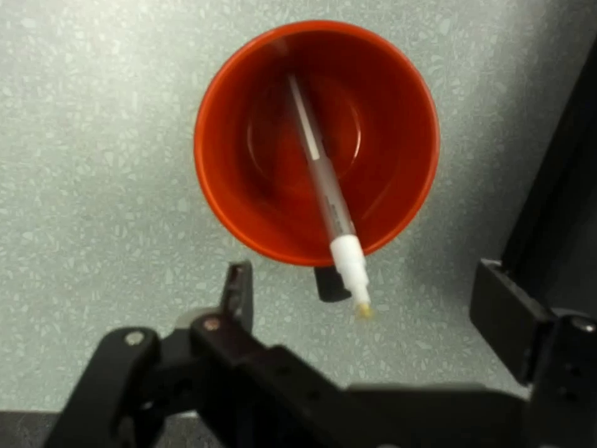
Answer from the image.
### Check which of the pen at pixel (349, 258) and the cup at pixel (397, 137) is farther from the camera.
The cup lies farther out.

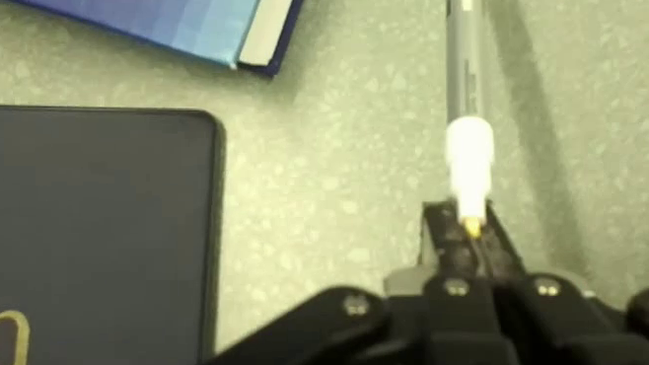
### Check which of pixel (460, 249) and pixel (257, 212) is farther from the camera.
Pixel (257, 212) lies farther out.

